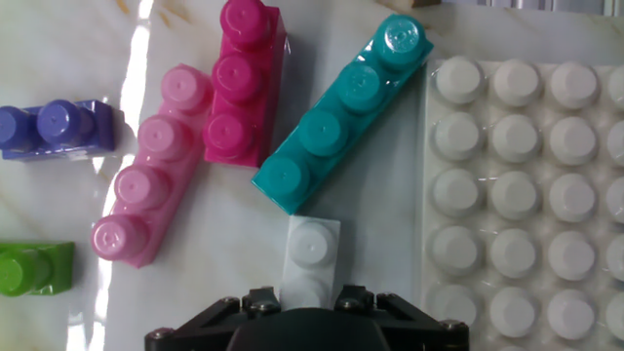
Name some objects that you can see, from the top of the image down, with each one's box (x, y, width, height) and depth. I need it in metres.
1. magenta toy brick: [203, 0, 84, 168]; 0.236 m
2. blue toy brick: [252, 15, 181, 199]; 0.234 m
3. white studded baseplate: [416, 57, 208, 294]; 0.248 m
4. magenta toy brick: [92, 64, 121, 204]; 0.251 m
5. blue toy brick: [0, 99, 114, 63]; 0.257 m
6. green toy brick: [0, 242, 74, 54]; 0.255 m

